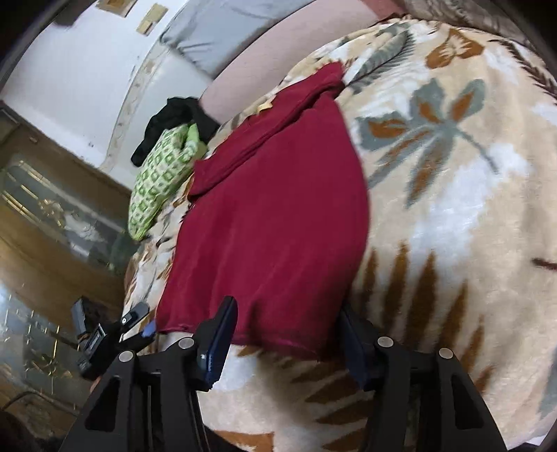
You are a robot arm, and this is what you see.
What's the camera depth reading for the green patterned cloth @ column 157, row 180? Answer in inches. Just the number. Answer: 24.7
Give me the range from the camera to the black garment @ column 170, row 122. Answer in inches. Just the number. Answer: 25.2
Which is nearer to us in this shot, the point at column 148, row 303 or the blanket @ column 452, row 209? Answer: blanket @ column 452, row 209
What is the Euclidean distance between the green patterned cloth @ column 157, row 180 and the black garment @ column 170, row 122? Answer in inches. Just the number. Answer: 9.7
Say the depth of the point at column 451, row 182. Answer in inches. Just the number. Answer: 3.7
